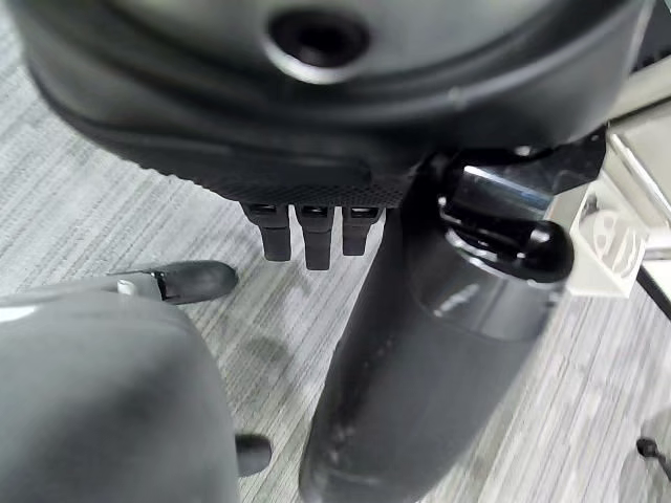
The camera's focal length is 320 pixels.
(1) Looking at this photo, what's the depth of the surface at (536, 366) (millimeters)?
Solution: 725 millimeters
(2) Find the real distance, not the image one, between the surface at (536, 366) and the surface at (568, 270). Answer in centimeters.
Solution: 79.9 centimeters
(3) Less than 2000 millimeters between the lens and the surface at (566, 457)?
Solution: Yes
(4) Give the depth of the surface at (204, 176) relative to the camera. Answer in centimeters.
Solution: 7.1 centimeters
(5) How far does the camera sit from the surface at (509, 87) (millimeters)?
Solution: 49 millimeters
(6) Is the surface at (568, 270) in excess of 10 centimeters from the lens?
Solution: No
